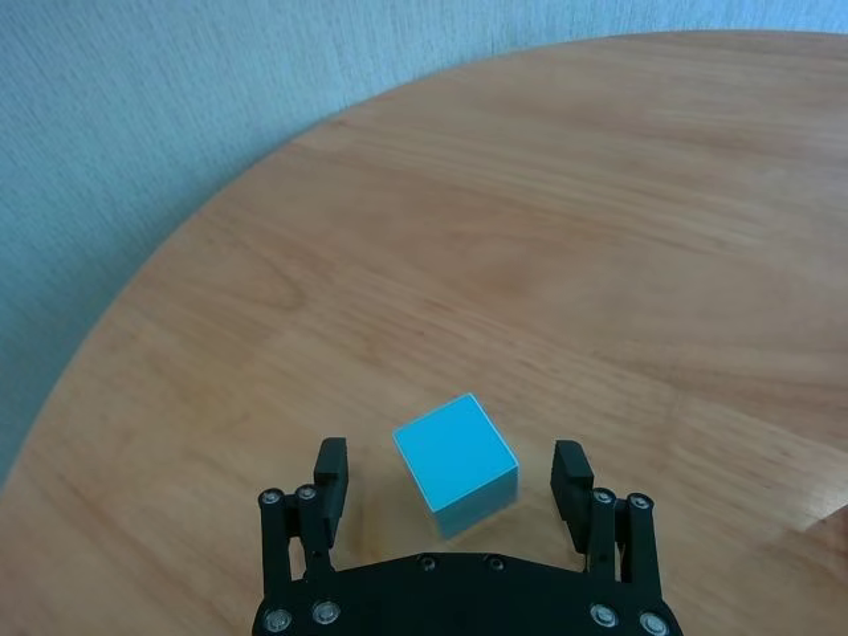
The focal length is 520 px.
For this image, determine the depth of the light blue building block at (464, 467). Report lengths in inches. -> 6.3 inches.
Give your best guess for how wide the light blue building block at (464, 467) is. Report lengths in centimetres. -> 3.0 centimetres.
